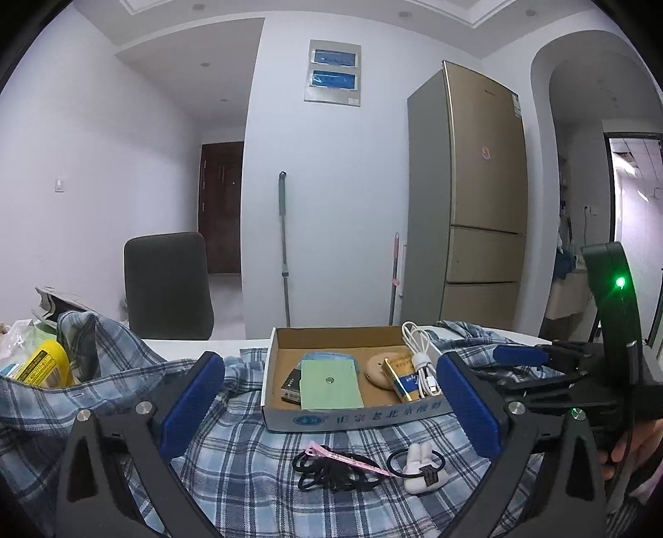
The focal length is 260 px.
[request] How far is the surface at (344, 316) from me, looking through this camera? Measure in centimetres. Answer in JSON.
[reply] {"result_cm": 153.3}
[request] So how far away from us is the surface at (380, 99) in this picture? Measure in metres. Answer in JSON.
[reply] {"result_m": 1.240}
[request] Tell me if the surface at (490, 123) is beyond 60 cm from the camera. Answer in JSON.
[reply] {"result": true}
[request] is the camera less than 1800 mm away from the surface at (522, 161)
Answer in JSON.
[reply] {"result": true}
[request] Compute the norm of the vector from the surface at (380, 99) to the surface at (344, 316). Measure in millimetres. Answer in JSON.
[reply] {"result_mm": 1368}
